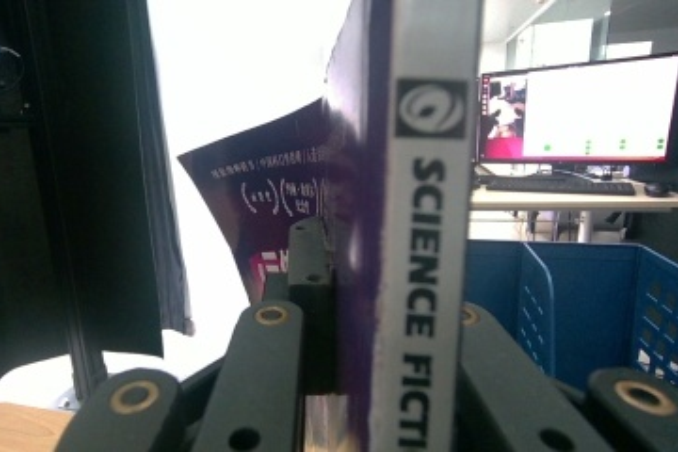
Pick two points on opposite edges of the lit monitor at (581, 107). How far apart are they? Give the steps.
Real size ~ 35.9 cm
Endpoints: (581, 63), (581, 162)
Size in the image = 162 - 63 = 99 px
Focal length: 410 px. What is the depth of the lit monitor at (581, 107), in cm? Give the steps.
Depth = focal length * real size / size in the image = 410 * 35.9 / 99 = 148.7 cm
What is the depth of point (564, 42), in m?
3.299
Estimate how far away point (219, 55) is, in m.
1.812
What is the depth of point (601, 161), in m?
1.485
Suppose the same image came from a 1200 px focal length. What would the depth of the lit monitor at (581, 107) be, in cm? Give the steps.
Depth = focal length * real size / size in the image = 1200 * 35.9 / 99 = 435.2 cm
